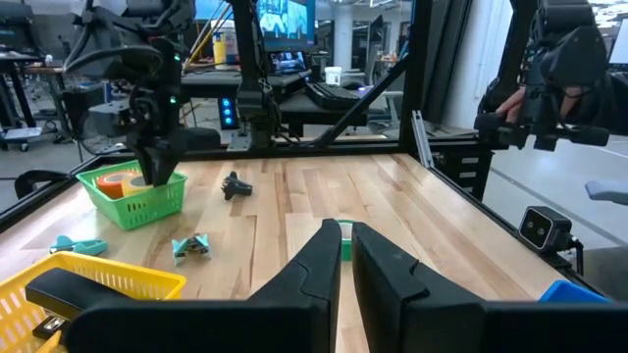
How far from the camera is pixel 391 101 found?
33.62 inches

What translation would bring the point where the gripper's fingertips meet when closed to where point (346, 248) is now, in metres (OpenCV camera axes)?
(0.026, 0.063, 0.270)

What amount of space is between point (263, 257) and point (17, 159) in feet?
10.093

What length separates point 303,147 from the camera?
0.745m

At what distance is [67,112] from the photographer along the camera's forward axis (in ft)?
8.301

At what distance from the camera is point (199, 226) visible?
46.9cm

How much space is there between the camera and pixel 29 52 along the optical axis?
2623 mm

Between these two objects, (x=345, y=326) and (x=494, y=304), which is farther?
(x=345, y=326)

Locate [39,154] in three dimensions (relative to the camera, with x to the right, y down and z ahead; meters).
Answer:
(-2.246, -0.207, 2.547)

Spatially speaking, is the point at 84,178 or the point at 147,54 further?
the point at 84,178

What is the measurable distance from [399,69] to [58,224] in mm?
696

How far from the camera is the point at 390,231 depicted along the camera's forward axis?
463 millimetres

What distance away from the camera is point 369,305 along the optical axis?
0.268 ft

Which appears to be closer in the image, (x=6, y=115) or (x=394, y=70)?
(x=394, y=70)

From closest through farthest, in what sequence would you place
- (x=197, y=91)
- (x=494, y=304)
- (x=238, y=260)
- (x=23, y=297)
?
1. (x=494, y=304)
2. (x=23, y=297)
3. (x=238, y=260)
4. (x=197, y=91)

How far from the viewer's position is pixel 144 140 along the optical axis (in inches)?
16.47

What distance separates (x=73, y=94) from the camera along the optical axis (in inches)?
100.28

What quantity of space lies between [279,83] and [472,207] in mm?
712

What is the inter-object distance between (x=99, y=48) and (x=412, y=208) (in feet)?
1.557

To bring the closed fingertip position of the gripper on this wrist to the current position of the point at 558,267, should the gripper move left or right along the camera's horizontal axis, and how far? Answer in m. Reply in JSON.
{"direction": "right", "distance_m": 0.293}

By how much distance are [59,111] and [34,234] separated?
2951 millimetres

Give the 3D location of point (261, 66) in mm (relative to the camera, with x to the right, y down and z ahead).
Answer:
(-117, -242, 673)

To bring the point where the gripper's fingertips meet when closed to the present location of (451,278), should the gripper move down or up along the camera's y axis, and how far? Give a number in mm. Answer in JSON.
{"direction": "down", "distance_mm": 98}

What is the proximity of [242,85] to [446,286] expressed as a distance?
0.665 metres

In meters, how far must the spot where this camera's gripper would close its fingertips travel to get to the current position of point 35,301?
0.319

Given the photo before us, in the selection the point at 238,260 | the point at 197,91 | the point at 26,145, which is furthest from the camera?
the point at 26,145

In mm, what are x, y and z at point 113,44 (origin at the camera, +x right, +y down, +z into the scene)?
(-221, -147, 342)
